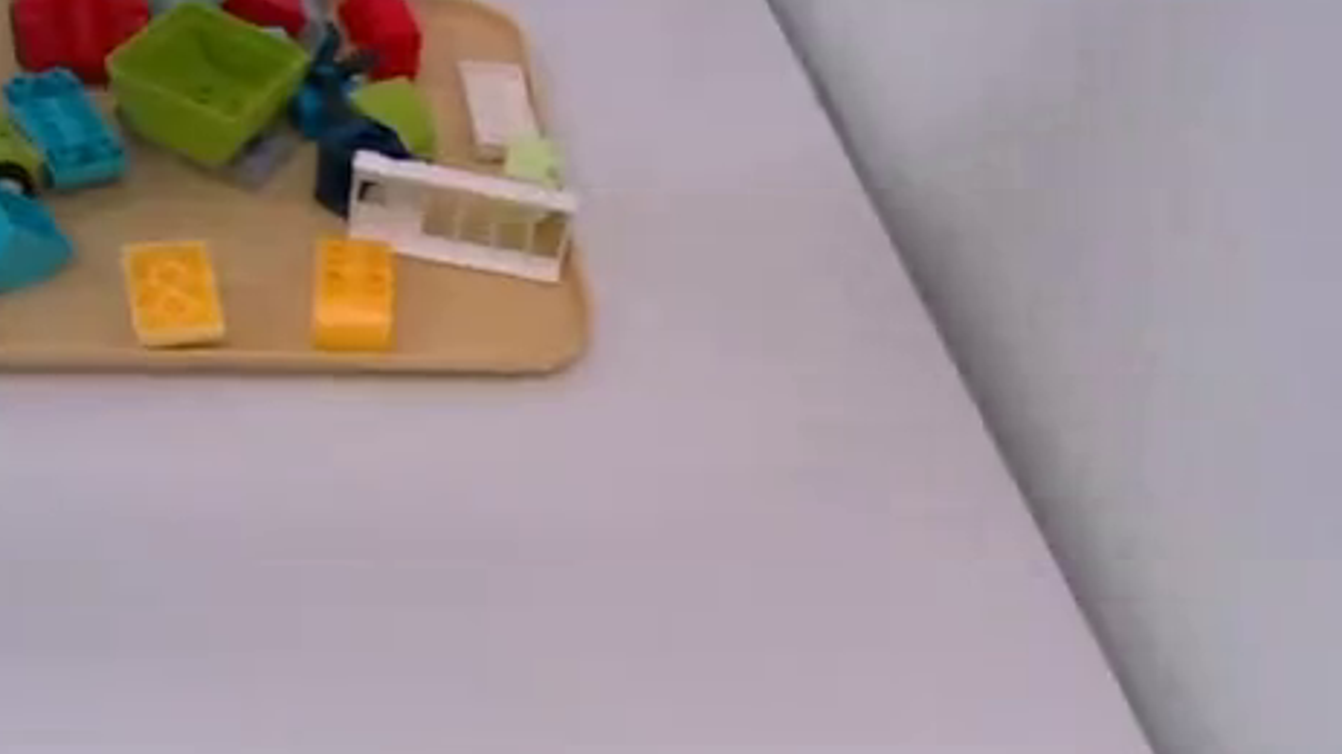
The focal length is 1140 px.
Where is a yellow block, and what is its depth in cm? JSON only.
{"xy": [175, 305], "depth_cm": 43.7}
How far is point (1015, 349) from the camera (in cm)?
54.8
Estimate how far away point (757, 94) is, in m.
0.653
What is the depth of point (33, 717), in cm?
35.5
